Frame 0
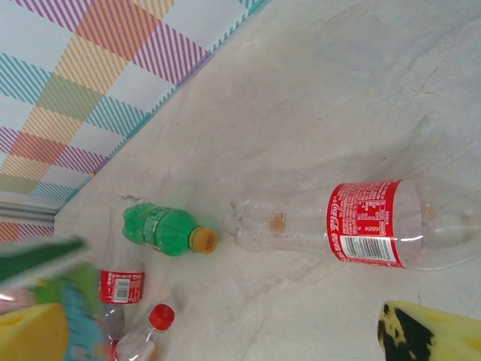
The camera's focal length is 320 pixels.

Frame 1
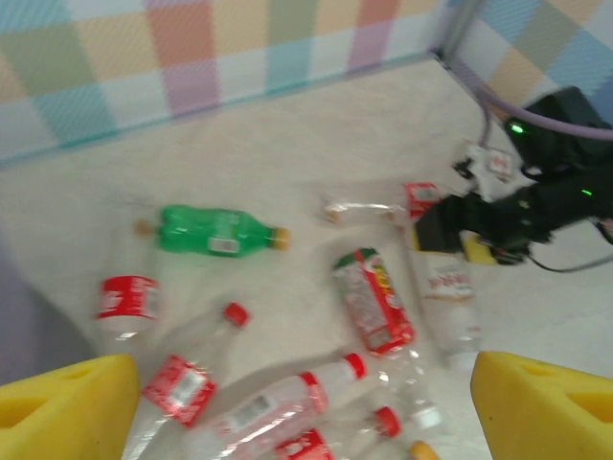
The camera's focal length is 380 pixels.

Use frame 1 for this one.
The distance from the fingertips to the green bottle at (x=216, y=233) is 377 mm.
